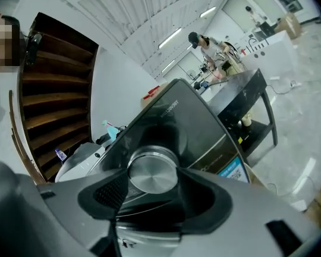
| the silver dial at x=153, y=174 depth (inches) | 4.1 |
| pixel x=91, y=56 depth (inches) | 42.5 |
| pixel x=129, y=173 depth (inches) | 4.0 |
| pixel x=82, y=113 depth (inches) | 52.0 |
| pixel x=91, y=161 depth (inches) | 22.2 |
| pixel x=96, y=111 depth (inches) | 59.1 |
